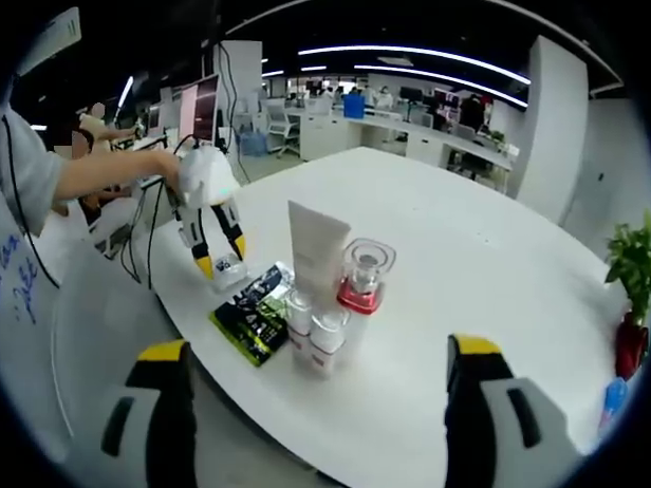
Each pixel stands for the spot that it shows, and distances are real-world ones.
Euclidean distance the spot at pixel [411, 93] to the spot at pixel [146, 238]: 491.3 centimeters
lens-to-spot at pixel [321, 389] distance: 21.9 centimeters
dist the spot at pixel [284, 241] to the upright bottles at [322, 292]: 26.4 centimeters
depth order the upright bottles at [322, 292] vs the spot at pixel [431, 236] - farther: the spot at pixel [431, 236]
distance from camera to the spot at pixel [411, 93]: 354.0 centimeters
proximity winner the spot at pixel [284, 241] vs the spot at pixel [498, 229]: the spot at pixel [284, 241]
depth reading for the spot at pixel [401, 69]: 365.0 centimeters
distance between the spot at pixel [431, 236] and the spot at pixel [401, 69]: 526.9 centimeters
